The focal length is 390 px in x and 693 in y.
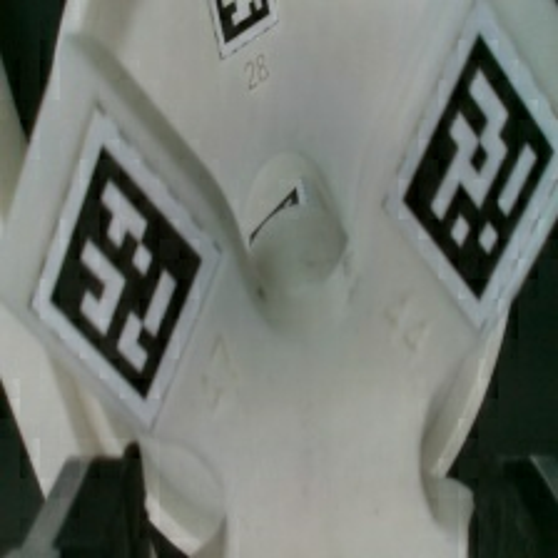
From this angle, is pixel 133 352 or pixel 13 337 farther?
pixel 13 337

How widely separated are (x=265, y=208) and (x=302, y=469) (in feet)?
0.359

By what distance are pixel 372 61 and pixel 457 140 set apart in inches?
4.23

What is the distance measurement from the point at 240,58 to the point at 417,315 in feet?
0.381

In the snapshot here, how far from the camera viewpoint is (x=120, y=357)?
2.92 inches

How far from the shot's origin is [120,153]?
0.069m

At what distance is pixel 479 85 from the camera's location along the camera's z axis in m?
0.068

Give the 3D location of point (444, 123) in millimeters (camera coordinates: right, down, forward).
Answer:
(28, -15, 69)

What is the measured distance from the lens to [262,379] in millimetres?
75

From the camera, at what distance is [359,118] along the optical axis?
0.572 feet

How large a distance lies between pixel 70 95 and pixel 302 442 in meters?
0.054

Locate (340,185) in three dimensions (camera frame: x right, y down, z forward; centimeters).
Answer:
(2.6, -2.3, 17.9)

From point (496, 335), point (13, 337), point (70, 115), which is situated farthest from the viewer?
point (496, 335)

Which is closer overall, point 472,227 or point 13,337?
point 472,227

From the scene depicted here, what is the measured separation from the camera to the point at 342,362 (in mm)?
75

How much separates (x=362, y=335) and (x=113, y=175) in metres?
0.048

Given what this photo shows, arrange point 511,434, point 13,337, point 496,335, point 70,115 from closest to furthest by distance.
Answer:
1. point 70,115
2. point 13,337
3. point 496,335
4. point 511,434

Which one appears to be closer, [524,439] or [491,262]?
[491,262]

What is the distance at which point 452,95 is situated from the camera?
6.8 centimetres

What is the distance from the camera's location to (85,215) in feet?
0.228

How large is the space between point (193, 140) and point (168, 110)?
0.040 feet

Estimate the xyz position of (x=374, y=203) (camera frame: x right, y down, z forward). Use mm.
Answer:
(16, -7, 71)

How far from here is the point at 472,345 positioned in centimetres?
7.7
